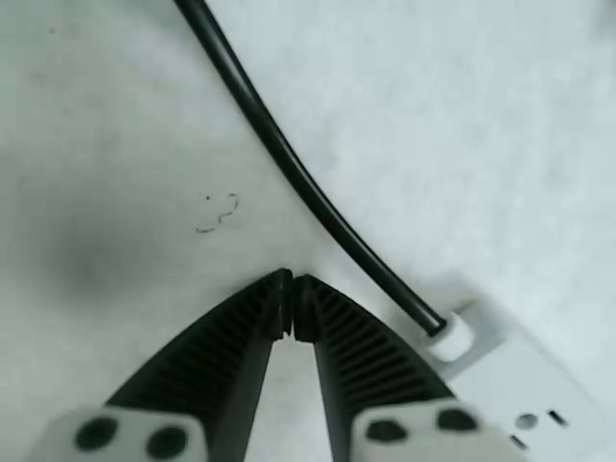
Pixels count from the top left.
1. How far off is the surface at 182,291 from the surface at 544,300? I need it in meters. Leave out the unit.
0.107
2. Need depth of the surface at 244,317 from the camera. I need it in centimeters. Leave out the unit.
10.6
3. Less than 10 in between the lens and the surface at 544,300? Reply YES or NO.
YES.
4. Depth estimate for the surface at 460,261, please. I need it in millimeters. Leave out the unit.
124
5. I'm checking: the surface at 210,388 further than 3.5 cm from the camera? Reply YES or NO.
YES.
